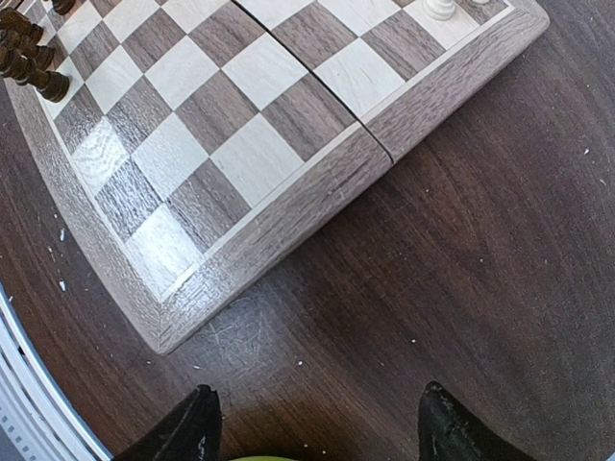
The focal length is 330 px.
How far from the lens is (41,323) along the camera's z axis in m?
0.169

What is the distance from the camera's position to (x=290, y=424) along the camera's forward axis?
0.531 ft

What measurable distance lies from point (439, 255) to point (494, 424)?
11.8 cm

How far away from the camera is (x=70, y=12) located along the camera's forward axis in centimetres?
13.9

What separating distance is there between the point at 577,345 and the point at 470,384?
0.269 ft

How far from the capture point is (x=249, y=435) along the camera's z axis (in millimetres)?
163

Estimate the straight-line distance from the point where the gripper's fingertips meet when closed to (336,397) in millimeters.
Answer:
78

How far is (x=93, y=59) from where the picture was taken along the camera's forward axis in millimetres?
139

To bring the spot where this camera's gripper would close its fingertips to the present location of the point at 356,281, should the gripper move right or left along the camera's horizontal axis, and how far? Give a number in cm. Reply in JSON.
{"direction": "right", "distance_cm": 2.0}

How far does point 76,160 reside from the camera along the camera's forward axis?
0.140 meters

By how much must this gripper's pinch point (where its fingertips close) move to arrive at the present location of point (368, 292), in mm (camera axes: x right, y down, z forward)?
(26, -23, 67)

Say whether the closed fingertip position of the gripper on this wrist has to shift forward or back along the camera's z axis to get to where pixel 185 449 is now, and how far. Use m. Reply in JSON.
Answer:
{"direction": "back", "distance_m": 0.026}

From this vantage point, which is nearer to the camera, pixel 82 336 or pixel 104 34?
pixel 104 34

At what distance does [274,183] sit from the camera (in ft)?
0.442

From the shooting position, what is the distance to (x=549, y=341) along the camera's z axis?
15.4 cm

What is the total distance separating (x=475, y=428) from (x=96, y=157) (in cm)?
18.8

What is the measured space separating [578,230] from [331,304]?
0.158 meters

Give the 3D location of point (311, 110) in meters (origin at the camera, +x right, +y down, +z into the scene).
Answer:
(0.000, -0.050, 0.133)

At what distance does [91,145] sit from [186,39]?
7.3 centimetres

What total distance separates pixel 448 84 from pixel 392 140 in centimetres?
4.0

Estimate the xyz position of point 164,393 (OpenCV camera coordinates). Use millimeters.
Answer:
(-88, 99, 165)

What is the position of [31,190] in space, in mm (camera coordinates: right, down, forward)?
(-196, -26, 168)

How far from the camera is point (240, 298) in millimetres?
162

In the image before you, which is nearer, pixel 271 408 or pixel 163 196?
pixel 163 196
